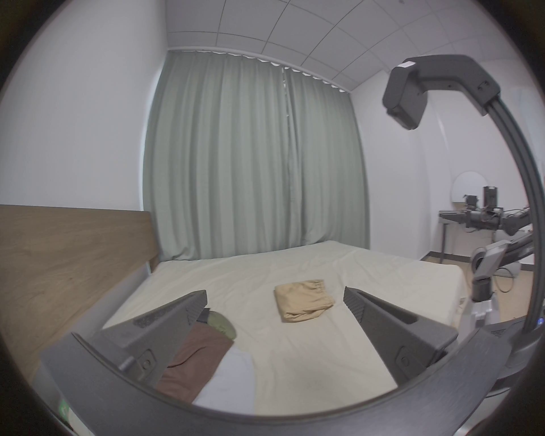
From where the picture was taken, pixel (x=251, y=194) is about 1.47 meters away.
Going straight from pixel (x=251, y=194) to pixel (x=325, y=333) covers 1.30 meters.
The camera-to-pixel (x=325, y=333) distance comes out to 0.41 meters.
